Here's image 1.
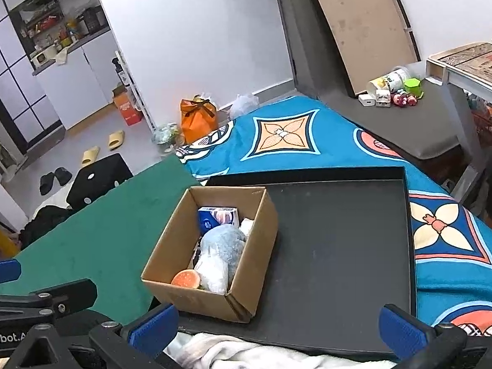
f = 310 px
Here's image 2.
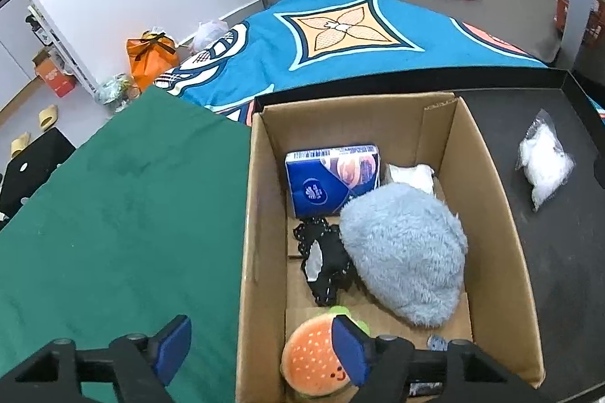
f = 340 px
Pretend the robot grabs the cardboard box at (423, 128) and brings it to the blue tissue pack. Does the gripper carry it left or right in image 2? left
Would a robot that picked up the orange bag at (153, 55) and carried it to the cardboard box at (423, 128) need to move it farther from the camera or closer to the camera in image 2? closer
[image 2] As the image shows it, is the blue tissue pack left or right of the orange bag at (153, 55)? right
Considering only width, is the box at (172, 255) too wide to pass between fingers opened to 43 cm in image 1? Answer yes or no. no
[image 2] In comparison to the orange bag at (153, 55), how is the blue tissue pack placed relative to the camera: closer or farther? closer
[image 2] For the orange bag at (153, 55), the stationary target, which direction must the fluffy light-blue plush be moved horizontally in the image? left
